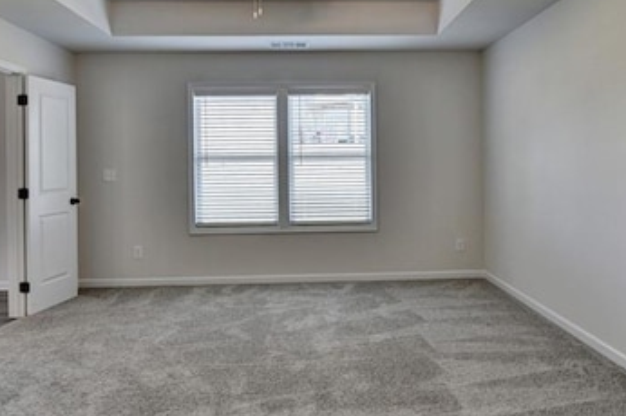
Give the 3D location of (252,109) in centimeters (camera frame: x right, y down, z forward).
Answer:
(-63, -104, 552)

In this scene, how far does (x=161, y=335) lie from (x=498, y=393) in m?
2.41

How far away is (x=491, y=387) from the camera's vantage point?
3002 mm

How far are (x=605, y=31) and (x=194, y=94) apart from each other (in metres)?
3.80

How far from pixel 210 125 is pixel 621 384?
4.18m

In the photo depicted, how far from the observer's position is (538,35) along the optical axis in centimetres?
413

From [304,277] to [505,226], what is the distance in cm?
209

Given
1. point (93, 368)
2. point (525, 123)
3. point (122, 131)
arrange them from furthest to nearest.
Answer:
1. point (122, 131)
2. point (525, 123)
3. point (93, 368)

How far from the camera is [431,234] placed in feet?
18.5

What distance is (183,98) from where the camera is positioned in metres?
5.48

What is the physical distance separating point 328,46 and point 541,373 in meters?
3.49

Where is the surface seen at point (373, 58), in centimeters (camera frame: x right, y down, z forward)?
(64, -158, 547)

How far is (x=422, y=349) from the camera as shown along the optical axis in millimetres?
3622

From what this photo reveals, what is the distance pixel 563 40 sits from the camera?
372 centimetres

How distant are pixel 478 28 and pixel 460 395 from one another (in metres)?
3.10

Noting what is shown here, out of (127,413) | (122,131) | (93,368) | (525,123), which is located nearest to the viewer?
(127,413)

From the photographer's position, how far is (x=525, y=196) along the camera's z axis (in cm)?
459

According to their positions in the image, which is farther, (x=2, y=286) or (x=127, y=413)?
(x=2, y=286)

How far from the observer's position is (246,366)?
3.43 m

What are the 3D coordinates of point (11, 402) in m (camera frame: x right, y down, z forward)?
(-1.62, 1.03, 3.01)

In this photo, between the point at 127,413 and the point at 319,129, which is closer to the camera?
the point at 127,413

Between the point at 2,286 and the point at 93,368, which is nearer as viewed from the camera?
the point at 93,368

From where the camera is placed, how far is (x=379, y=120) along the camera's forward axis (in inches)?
218
